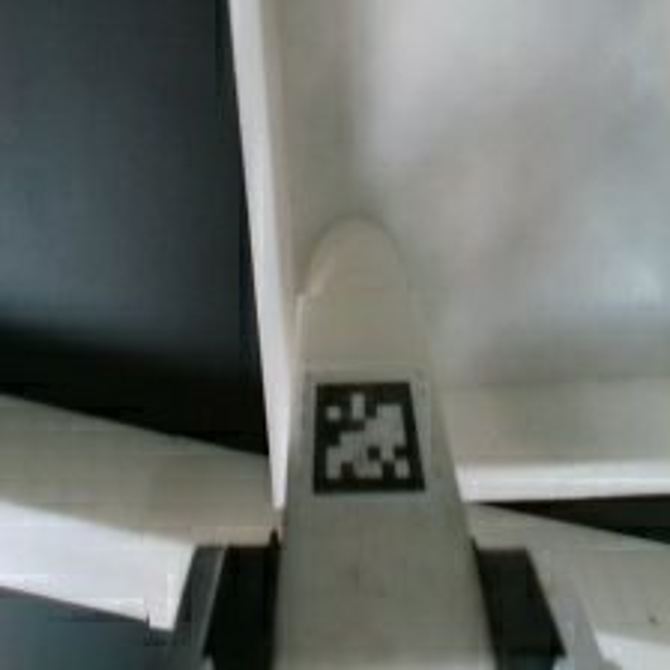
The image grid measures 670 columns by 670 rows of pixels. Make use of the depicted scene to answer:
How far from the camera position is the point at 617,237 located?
0.477ft

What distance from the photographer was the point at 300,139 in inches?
5.52

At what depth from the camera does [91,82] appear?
0.139 meters

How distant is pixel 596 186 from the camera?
0.141 meters

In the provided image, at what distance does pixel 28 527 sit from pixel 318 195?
0.106 m

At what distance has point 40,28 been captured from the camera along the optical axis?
13.6cm

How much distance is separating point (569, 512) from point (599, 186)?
0.228ft

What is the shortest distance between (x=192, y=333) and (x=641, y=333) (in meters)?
0.147

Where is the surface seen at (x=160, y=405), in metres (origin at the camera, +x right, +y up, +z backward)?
(-0.063, -0.015, -0.166)

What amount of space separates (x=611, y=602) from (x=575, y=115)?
9.2cm

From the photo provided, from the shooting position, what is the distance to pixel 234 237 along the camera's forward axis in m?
0.150

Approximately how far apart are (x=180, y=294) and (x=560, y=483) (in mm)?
122

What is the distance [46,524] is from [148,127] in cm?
7.5

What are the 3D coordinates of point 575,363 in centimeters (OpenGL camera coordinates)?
(7.8, -0.6, -15.7)

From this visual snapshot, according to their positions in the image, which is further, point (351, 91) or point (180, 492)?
point (180, 492)

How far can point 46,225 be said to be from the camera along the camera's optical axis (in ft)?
0.495

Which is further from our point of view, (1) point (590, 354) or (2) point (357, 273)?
(1) point (590, 354)

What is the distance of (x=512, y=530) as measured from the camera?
16.6cm

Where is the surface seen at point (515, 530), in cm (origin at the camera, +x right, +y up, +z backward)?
(6.2, -4.0, -16.6)

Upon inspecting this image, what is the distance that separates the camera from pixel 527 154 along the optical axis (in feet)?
0.458

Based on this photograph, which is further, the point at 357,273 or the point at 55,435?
the point at 55,435
